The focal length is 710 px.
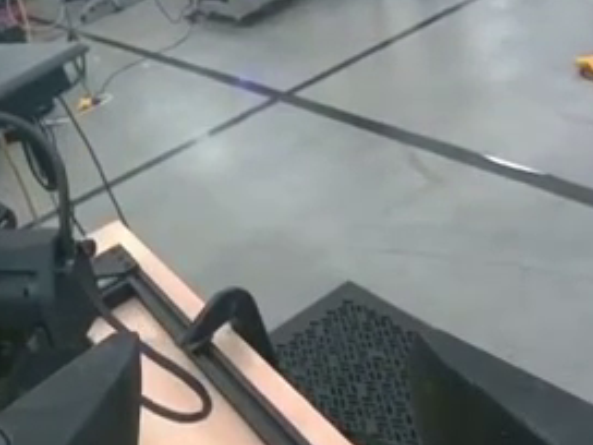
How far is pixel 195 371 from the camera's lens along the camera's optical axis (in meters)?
0.59

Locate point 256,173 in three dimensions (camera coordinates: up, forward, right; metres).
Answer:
(0.196, 2.837, -0.170)

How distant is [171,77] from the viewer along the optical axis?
4168 mm

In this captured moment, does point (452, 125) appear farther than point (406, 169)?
Yes

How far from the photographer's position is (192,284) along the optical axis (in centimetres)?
227.3

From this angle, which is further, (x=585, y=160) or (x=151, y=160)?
(x=151, y=160)

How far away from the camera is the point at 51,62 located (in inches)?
42.99

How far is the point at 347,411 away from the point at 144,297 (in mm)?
339

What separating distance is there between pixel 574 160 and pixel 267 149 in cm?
120.4

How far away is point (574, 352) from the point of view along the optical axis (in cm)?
167.7

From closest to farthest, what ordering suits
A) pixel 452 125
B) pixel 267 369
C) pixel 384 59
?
pixel 267 369
pixel 452 125
pixel 384 59

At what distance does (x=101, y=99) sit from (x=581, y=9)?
103.20 inches

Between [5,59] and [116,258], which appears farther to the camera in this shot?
[5,59]

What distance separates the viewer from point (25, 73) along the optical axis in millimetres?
1060

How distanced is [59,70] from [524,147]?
181.1cm

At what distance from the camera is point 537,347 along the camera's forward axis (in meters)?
1.71

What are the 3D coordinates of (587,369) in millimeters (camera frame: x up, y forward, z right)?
(-323, 1626, 630)

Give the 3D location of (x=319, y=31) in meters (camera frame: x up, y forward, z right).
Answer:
(1.102, 4.139, 0.118)

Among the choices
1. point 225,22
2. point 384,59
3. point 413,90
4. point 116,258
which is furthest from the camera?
point 225,22

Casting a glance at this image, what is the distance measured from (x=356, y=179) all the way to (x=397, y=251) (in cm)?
49.3

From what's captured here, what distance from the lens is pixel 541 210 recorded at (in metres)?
2.17

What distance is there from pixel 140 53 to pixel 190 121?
1.56 meters

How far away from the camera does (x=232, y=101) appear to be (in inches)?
141.19
